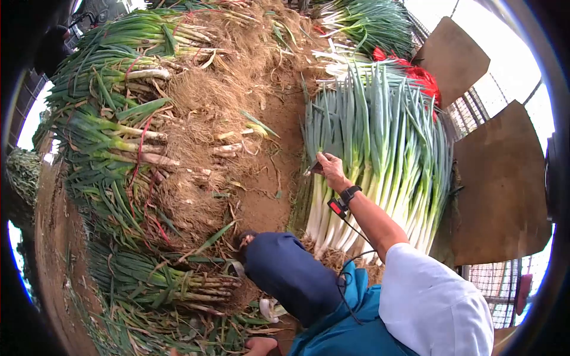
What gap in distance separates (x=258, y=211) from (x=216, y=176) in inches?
10.49

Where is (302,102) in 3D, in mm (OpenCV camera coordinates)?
(124, -460, 1056)

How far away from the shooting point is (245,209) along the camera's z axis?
0.827m

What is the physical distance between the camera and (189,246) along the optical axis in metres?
0.667

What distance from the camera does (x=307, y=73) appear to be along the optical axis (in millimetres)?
1077

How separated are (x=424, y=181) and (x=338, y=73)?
0.846 meters

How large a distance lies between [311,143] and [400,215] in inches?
20.81

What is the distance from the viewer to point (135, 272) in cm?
55.4

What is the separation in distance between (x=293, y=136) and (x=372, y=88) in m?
0.477

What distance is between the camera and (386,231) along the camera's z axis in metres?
0.353

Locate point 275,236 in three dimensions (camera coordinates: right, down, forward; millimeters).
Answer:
(-13, 116, 341)

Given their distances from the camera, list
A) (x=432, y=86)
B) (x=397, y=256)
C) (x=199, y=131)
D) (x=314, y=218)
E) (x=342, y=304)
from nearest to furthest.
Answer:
1. (x=397, y=256)
2. (x=342, y=304)
3. (x=199, y=131)
4. (x=314, y=218)
5. (x=432, y=86)

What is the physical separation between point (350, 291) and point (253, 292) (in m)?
0.482

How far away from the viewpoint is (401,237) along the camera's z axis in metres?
0.329

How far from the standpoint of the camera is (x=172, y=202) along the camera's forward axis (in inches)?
22.20

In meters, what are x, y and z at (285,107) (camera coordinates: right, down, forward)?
(0.016, -0.407, 1.022)

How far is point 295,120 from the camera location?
0.984m

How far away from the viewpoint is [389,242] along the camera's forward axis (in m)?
0.327

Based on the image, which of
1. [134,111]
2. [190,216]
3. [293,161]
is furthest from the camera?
[293,161]

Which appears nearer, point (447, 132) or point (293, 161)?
point (293, 161)

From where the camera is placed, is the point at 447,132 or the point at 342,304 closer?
the point at 342,304

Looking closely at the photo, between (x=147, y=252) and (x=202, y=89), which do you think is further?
(x=147, y=252)

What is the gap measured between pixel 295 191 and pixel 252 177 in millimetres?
225
